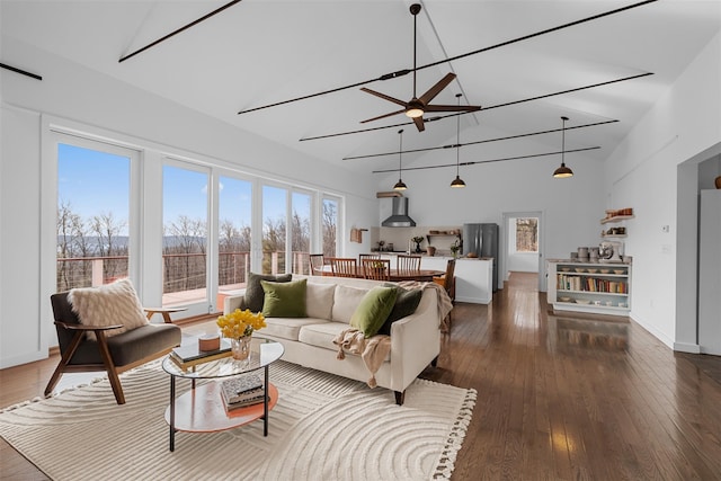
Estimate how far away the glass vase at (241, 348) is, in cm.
227.1
